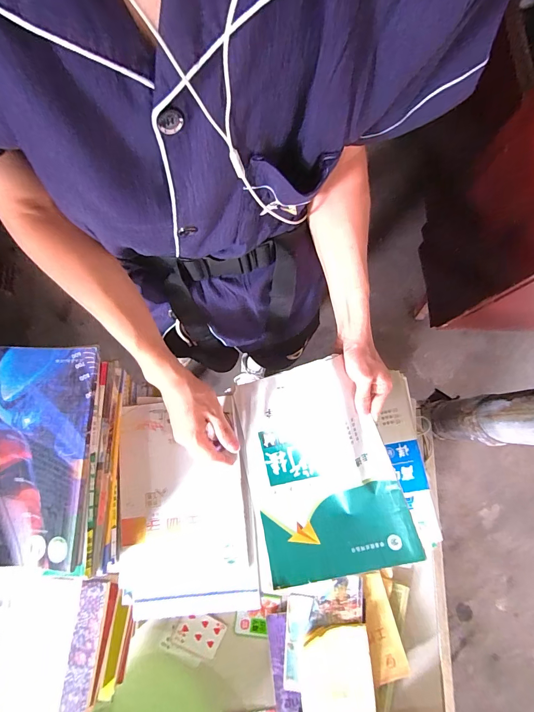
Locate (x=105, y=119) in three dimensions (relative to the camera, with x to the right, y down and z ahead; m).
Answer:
(-0.102, -0.149, 0.214)

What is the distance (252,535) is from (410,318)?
1198 millimetres

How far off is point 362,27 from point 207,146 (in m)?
0.11

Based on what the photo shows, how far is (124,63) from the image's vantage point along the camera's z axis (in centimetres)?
18.1

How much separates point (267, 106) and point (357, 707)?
33.93 inches

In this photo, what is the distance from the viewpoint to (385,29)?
0.20m

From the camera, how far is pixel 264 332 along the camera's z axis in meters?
0.55

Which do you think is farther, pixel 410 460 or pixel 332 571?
pixel 410 460

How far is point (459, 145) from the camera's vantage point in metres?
1.03

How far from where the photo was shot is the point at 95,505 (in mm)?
456

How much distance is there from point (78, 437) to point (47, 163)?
352mm

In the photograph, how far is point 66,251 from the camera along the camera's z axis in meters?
0.35

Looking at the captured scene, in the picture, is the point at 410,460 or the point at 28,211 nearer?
the point at 28,211

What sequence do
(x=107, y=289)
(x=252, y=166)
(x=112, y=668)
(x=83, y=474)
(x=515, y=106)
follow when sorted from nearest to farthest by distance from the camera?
(x=252, y=166) < (x=107, y=289) < (x=83, y=474) < (x=112, y=668) < (x=515, y=106)

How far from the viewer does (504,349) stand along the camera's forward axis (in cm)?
135.0

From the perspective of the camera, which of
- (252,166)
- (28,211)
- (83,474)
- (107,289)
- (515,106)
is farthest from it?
(515,106)

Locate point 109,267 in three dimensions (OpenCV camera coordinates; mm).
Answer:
(-176, -99, 380)

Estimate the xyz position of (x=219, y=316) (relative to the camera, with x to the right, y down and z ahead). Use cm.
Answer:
(-6.5, -5.4, 47.1)

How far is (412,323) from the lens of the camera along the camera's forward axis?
56.09 inches

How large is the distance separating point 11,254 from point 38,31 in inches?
59.59

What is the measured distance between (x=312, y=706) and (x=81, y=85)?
877mm

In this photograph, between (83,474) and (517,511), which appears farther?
(517,511)

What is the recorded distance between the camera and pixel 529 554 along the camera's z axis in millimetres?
1167
